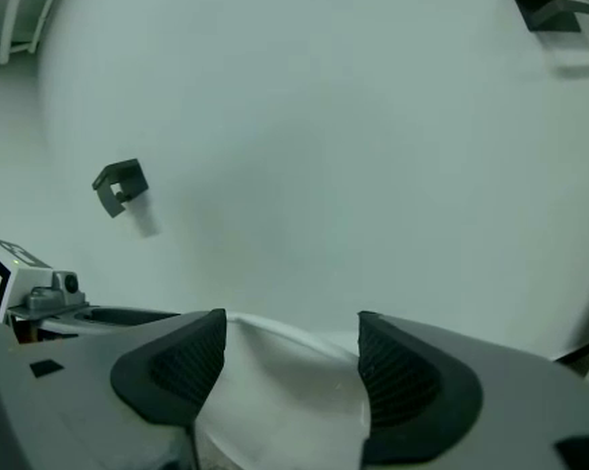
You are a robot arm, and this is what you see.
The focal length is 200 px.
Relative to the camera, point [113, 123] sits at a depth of 0.462 metres.
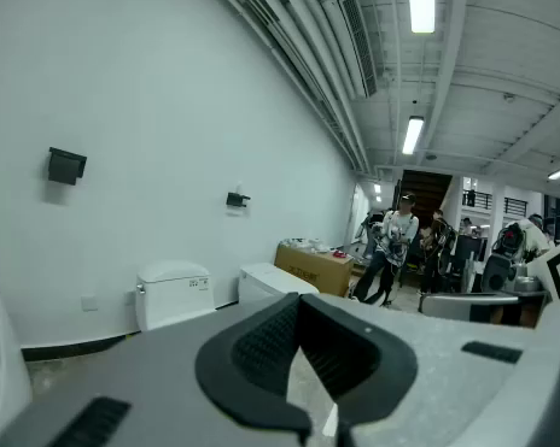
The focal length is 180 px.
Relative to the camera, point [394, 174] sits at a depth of 3.918 metres.
